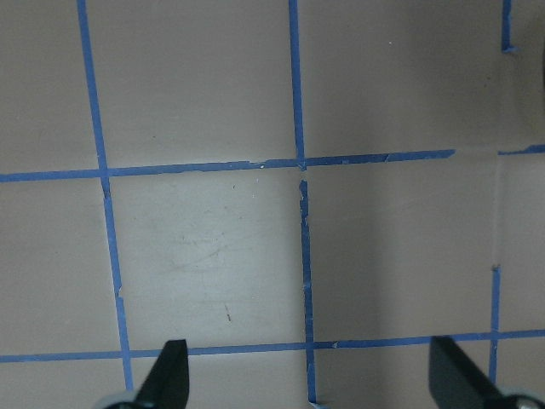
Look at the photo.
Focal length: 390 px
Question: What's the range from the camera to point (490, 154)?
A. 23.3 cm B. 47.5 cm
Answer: B

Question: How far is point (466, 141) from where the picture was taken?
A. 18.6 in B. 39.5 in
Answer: A

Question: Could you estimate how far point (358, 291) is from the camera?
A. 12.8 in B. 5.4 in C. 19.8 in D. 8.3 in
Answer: C

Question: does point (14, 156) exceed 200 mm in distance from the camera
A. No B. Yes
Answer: B

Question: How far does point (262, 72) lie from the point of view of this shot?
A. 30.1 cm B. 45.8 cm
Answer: B

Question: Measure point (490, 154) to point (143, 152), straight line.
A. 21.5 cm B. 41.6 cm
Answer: B

